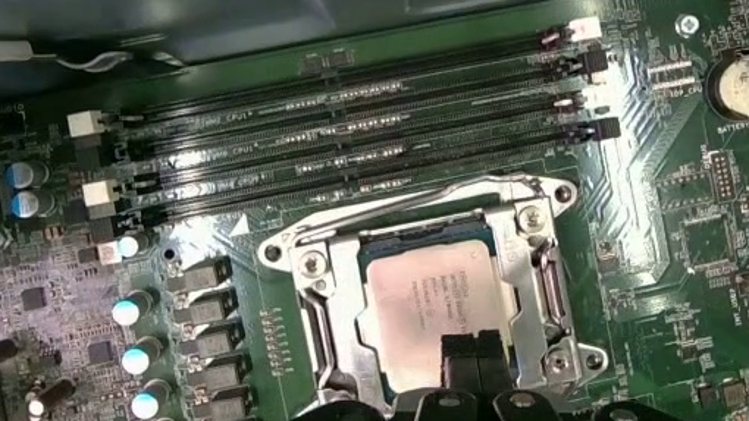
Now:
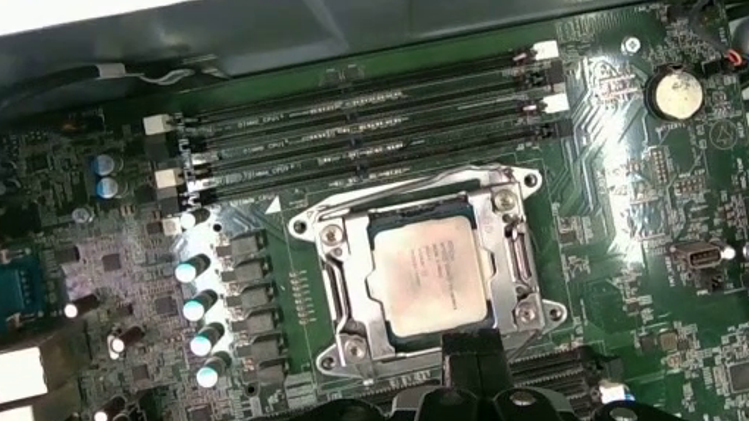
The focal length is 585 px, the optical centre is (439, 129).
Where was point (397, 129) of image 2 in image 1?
[395, 130]
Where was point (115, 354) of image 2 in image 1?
[34, 417]
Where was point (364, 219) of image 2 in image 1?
[354, 243]
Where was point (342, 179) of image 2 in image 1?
[327, 193]
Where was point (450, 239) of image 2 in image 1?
[462, 270]
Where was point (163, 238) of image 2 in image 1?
[99, 267]
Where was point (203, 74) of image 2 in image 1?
[148, 59]
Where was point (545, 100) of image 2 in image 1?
[584, 93]
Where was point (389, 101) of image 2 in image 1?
[386, 95]
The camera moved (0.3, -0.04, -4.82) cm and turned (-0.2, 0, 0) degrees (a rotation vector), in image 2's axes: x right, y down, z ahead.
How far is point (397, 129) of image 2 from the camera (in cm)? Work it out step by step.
Same point in image 1: (395, 130)
Lens distortion: small
Without the rotation = (395, 130) rotated by (0.2, 0, 0) degrees = (395, 128)
Parallax in x = 395 − 397 = -2 px, too small to triangulate
Estimated depth ≈ 23.2 cm
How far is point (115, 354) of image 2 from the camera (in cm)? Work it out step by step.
Same point in image 1: (34, 417)
Lens distortion: small
Without the rotation = (34, 417) rotated by (0.2, 0, 0) degrees = (35, 414)
Parallax in x = 35 − 115 = -80 px
Pixels from centre = 35 − 439 = -404 px
Depth = (focal length × move right − pixels from centre × move ahead) / parallax = (585 × 0.3 − (-404) × (-4.82)) / (-80) = (175.5 − 1947.28) / (-80) = -1771.78 / (-80) = 22.1 cm
